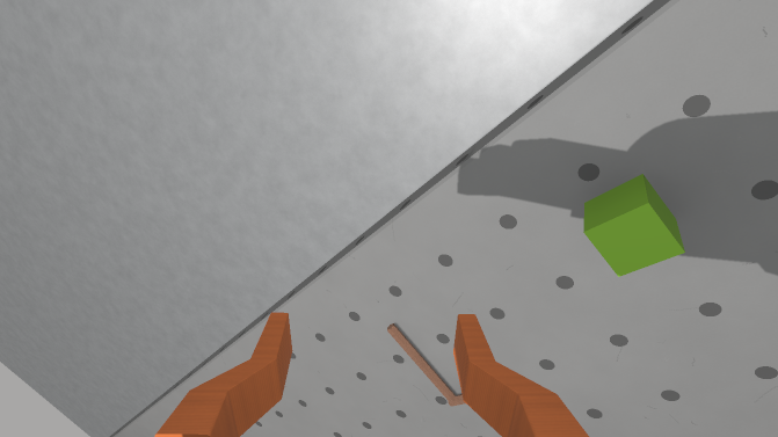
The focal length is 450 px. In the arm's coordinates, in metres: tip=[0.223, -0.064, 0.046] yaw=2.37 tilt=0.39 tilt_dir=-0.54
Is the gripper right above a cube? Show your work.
Cube: pixel (632, 226)
Where the gripper would land: (453, 184)
Error right in the image ≈ 0.087 m
Error up in the image ≈ 0.012 m (as if seen from straight overhead; perspective puts the point's pixel below the landing spot)
Image right, in the arm's axes = (cos(yaw), sin(yaw)) = (cos(2.37), sin(2.37)) = (-0.717, 0.697)
Image up, in the arm's axes = (-sin(yaw), cos(yaw)) = (-0.697, -0.717)
Move = error right · image right + error up · image up = 0.087 · (-0.717, 0.697) + 0.012 · (-0.697, -0.717) = (-0.071, 0.052) m
Target = tip + move = (0.223, -0.064) + (-0.071, 0.052) = (0.152, -0.012) m
Distance to move = √((-0.071)² + 0.052²) = 0.088 m
Lined up (within 0.02 m)? 0.088 ≥ 0.02, so no
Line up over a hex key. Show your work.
Hex key: pixel (424, 366)
Where the gripper would land: (453, 184)
Error right in the image ≈ -0.004 m
Error up in the image ≈ -0.156 m
Image right, in the arm's axes = (cos(yaw), sin(yaw)) = (cos(2.37), sin(2.37)) = (-0.717, 0.697)
Image up, in the arm's axes = (-sin(yaw), cos(yaw)) = (-0.697, -0.717)
Move = error right · image right + error up · image up = -0.004 · (-0.717, 0.697) + (-0.156) · (-0.697, -0.717) = (0.112, 0.109) m
Target = tip + move = (0.223, -0.064) + (0.112, 0.109) = (0.335, 0.045) m
Distance to move = √(0.112² + 0.109²) = 0.156 m
Lined up before moving (within 0.02 m)? 0.156 ≥ 0.02, so no
